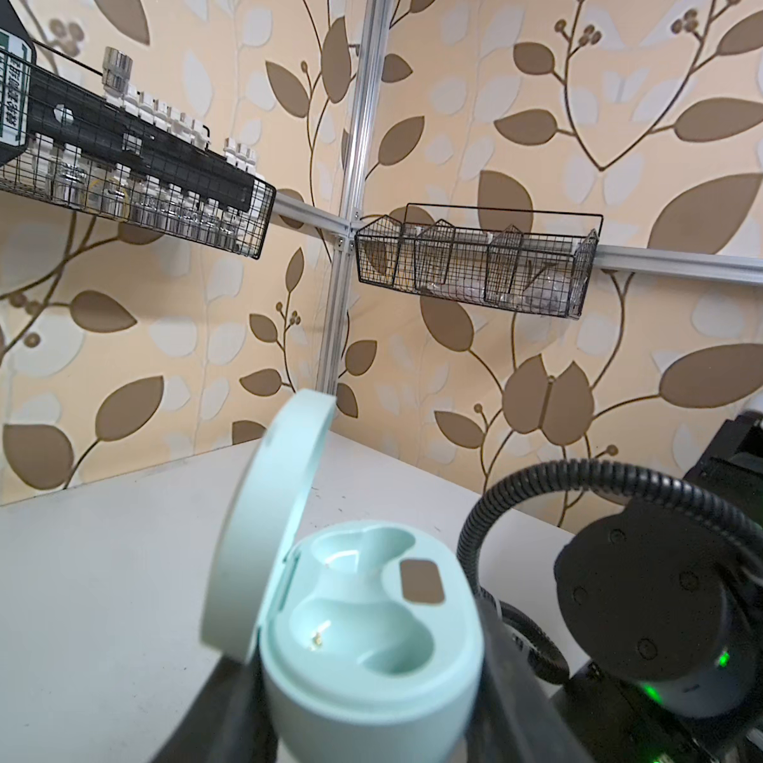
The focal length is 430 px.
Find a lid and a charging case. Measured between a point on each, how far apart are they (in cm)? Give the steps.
Lid: pixel (240, 613), depth ≈ 6.9 cm
Charging case: pixel (350, 663), depth ≈ 6.7 cm
Gap in the image plane ≈ 1.9 cm
Depth gap = 6.9 - 6.7 = 0.2 cm
Total distance = √(gap in the image plane² + depth gap²) = √(1.9² + 0.2²) = 1.9 cm
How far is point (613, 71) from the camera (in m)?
0.661
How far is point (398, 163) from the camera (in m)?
0.874
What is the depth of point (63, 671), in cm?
32.2
